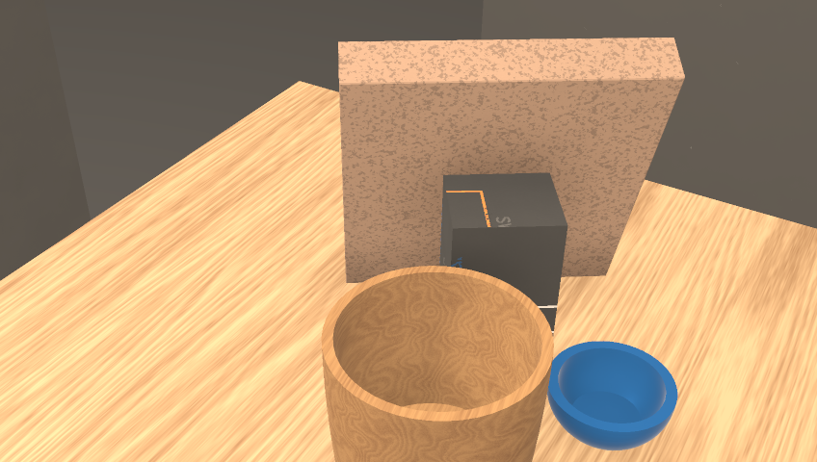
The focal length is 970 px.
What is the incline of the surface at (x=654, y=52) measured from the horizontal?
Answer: 21 degrees
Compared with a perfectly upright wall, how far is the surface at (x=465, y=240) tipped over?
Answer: 0 degrees
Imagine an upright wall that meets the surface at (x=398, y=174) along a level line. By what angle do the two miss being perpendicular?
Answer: 69 degrees
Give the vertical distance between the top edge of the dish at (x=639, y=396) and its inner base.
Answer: 20 mm
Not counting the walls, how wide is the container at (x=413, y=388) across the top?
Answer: 81 mm
